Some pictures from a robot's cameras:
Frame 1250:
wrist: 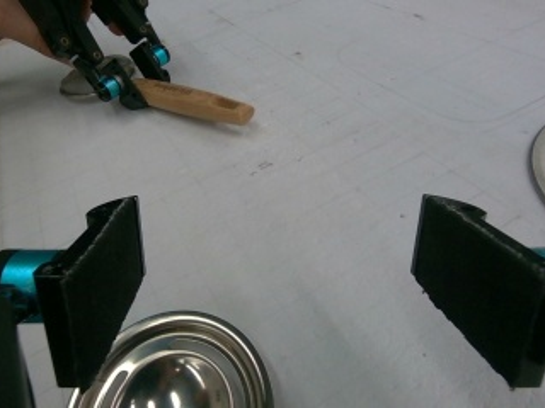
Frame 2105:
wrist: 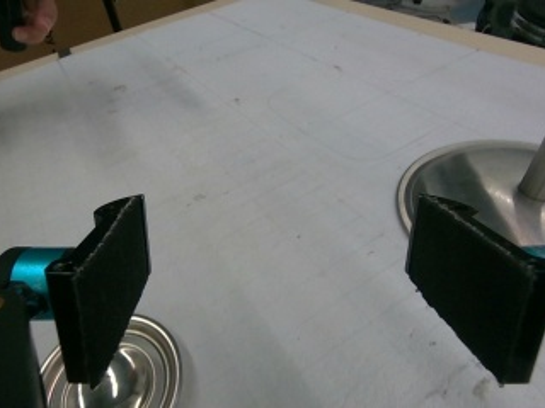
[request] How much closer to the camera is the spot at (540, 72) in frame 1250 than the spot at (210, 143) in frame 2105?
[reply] 6.2 cm
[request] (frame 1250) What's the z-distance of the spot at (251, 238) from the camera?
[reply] around 18.9 cm
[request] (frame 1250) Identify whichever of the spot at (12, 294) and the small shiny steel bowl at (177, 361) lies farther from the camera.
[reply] the small shiny steel bowl at (177, 361)
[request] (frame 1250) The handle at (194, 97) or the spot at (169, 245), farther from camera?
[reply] the handle at (194, 97)
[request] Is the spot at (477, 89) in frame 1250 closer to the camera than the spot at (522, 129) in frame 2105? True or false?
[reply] true
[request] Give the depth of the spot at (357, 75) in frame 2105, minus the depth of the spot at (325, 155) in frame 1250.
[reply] 16.6 cm
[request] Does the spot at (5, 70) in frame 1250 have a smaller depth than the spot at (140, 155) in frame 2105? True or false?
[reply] false
